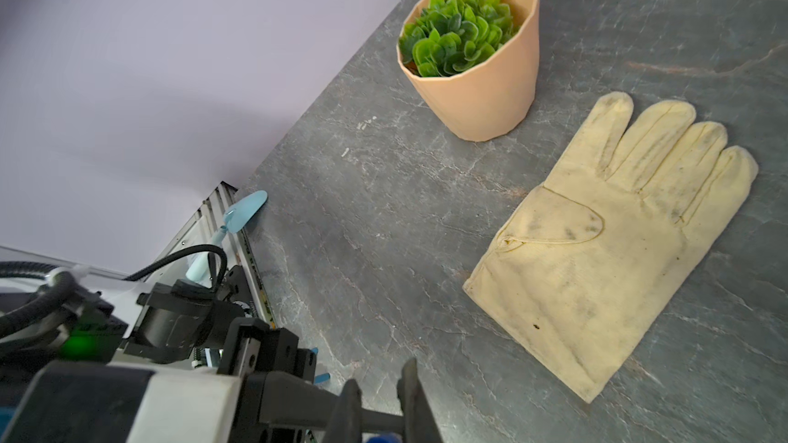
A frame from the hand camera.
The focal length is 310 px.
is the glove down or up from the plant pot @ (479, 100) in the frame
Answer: down
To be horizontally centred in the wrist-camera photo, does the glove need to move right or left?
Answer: left
